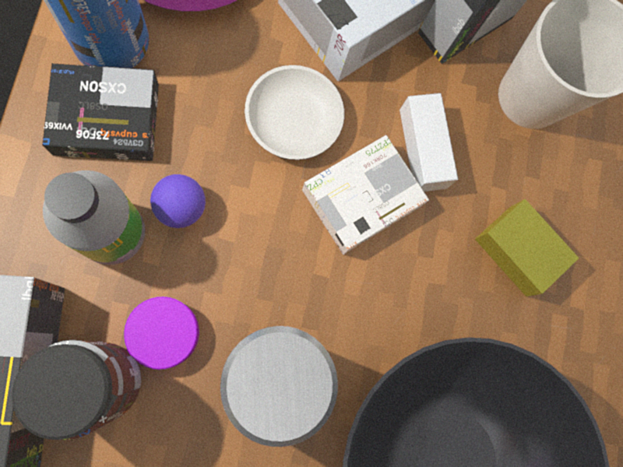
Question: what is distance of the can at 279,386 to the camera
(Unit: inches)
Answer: I'd estimate 14.7 inches.

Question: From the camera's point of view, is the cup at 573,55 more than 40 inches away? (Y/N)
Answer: N

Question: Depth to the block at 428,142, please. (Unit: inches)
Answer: I'd say 19.7 inches.

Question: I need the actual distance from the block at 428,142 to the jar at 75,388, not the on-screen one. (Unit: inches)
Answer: Roughly 12.8 inches.

